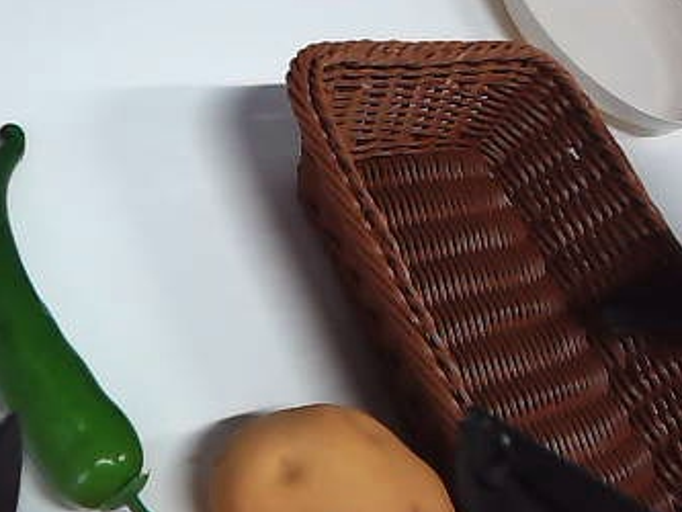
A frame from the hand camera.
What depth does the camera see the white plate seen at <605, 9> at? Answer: About 27.6 inches.
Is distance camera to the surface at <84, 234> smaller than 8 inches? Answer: No.
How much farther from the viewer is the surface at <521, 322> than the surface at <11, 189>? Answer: About 3.8 inches.
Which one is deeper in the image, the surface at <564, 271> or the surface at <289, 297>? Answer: The surface at <564, 271>.
